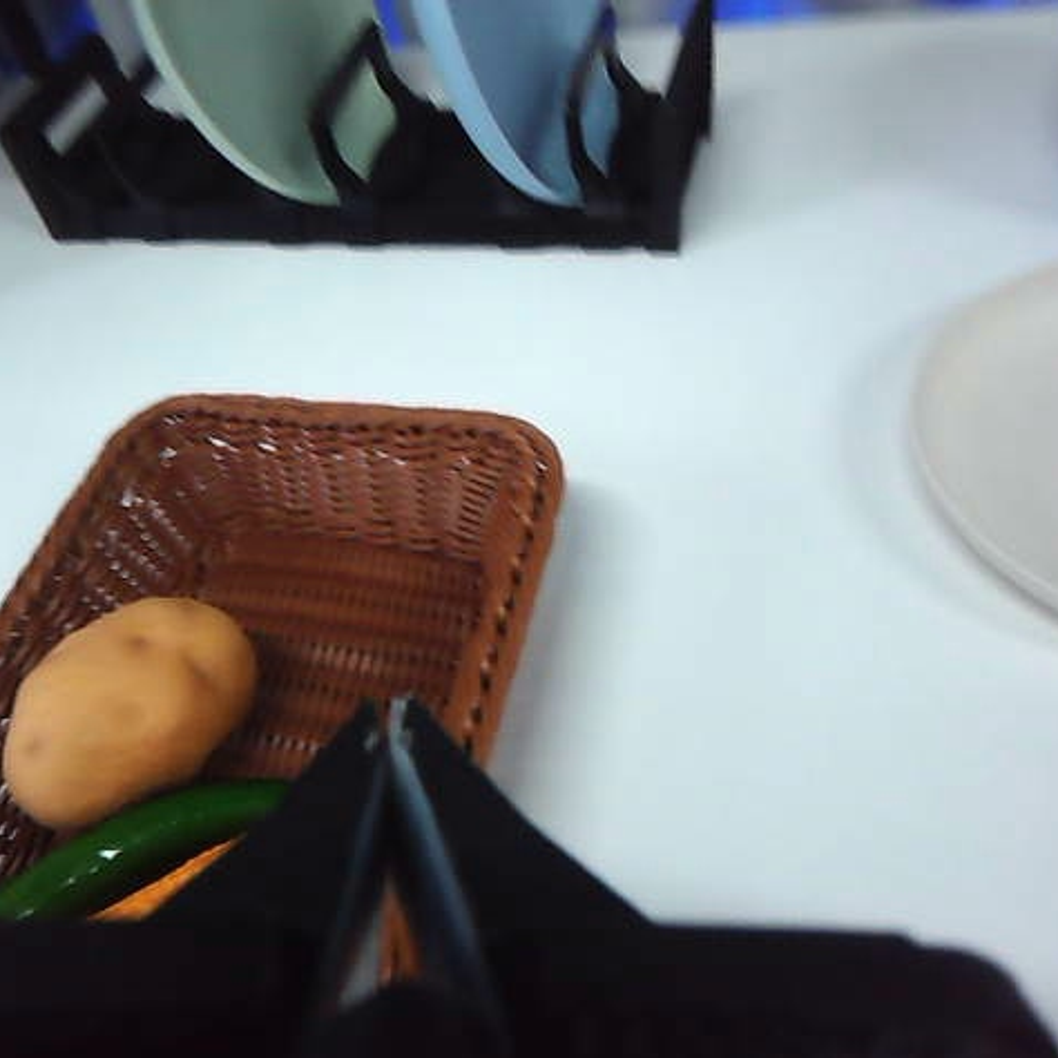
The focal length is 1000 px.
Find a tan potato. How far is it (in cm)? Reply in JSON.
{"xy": [121, 713], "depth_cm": 33.6}
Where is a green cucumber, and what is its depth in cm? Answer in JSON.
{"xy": [141, 842], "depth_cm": 33.4}
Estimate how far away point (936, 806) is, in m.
0.33
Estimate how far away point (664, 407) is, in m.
0.48
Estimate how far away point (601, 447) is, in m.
0.47
